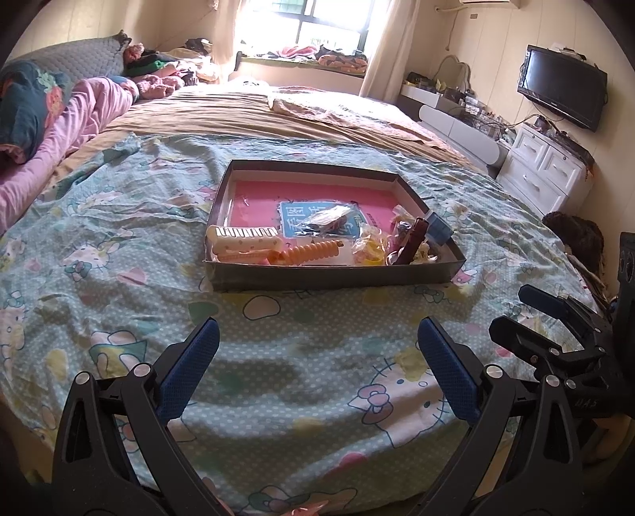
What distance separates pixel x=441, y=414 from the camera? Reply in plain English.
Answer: The distance from the camera to pixel x=441, y=414 comes out to 5.9 in.
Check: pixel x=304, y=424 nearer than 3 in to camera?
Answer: no
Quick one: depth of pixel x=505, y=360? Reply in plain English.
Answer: Looking through the camera, pixel x=505, y=360 is about 7.7 in away.
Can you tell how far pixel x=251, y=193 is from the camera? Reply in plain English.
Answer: Pixel x=251, y=193 sits 13.9 in from the camera.
